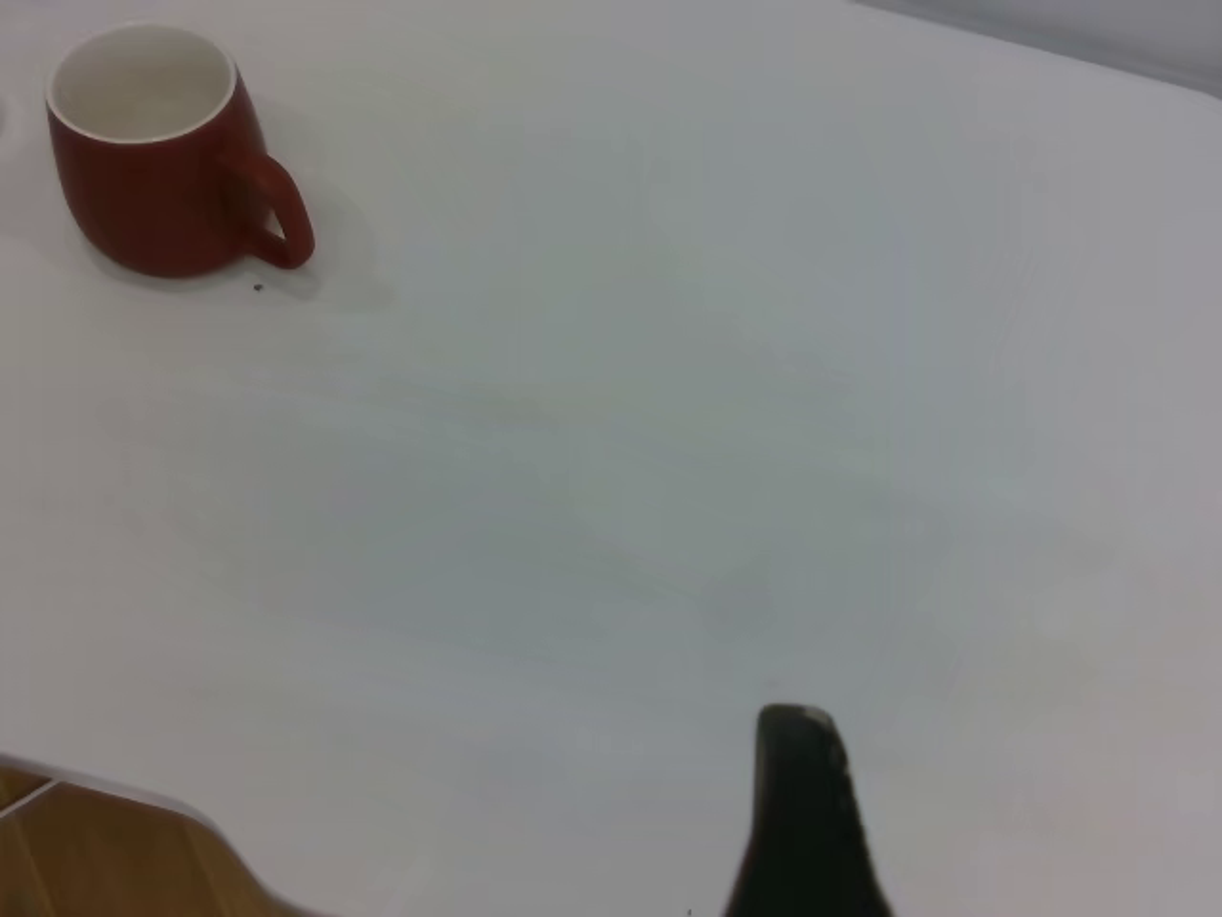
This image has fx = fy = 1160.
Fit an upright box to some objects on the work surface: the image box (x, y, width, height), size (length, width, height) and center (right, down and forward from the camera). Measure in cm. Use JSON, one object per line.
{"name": "red mug", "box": [46, 23, 267, 254], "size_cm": [10.6, 8.8, 8.8], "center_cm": [-19.8, -14.1, 55.1]}

